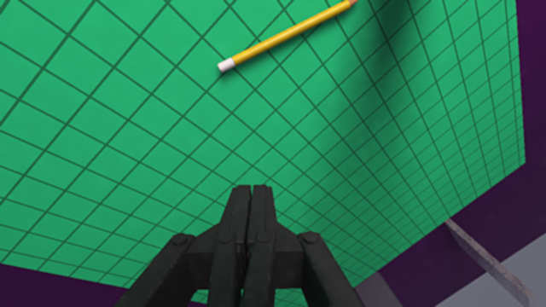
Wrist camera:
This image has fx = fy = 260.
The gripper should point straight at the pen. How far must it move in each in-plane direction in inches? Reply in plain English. Jog 0.8 inches right and 2.4 inches up.
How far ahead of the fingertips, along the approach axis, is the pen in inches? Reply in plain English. I'd say 6.3 inches.
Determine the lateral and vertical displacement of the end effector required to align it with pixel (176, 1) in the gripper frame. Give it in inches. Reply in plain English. Just 2.6 inches left and 3.4 inches up.
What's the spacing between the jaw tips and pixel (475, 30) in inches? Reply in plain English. 13.9 inches, roughly.
